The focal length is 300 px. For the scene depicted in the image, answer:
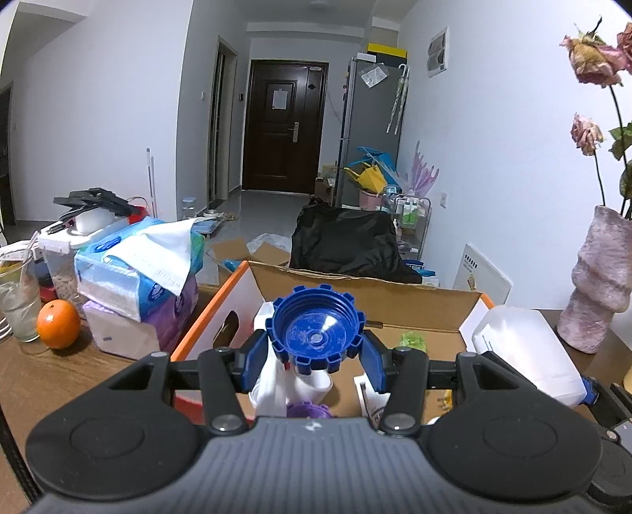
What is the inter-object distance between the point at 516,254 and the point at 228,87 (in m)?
3.81

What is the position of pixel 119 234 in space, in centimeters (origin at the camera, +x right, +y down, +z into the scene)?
(-21.9, -3.3, 28.0)

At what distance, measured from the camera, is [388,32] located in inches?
103.08

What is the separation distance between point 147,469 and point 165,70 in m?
2.80

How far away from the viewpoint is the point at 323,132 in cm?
419.3

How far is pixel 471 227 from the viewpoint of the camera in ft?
4.26

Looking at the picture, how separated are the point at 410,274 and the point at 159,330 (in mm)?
1090

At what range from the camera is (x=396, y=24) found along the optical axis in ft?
8.29

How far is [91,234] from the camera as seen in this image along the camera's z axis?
0.28 metres

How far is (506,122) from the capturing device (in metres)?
0.96

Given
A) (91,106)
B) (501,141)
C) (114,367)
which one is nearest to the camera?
(114,367)

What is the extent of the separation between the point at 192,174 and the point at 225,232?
27.68 inches

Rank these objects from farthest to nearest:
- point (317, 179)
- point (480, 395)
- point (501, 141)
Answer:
point (317, 179) → point (501, 141) → point (480, 395)

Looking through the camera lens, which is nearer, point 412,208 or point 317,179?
point 412,208

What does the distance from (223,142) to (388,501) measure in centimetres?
401.5

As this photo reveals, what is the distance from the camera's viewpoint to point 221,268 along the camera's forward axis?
5.418ft

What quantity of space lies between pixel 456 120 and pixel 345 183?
1.47m

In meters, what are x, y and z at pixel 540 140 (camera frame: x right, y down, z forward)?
(0.812, -0.440, 0.758)

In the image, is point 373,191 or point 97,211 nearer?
point 97,211

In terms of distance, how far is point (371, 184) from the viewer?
2.39 m

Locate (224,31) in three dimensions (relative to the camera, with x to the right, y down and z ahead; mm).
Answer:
(-1046, -2698, 2522)

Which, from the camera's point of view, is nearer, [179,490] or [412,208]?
[179,490]

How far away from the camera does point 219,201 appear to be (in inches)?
142.78
